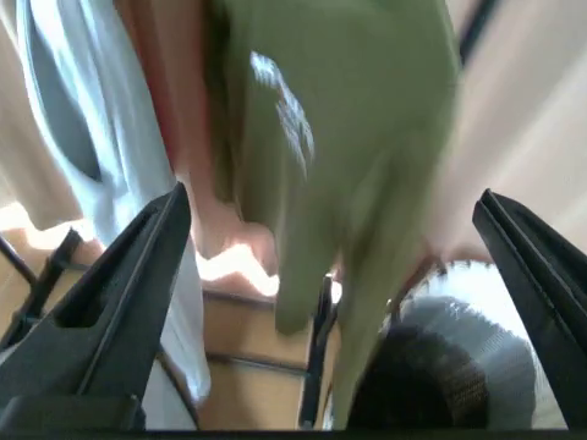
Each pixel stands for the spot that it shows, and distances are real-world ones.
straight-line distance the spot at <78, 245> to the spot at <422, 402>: 97 cm.
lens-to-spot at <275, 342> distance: 105 cm.
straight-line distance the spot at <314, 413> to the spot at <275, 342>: 21 cm.
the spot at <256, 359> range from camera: 103 cm.
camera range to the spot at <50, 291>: 100 cm.
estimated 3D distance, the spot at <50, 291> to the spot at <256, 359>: 54 cm.
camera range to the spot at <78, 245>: 107 cm.
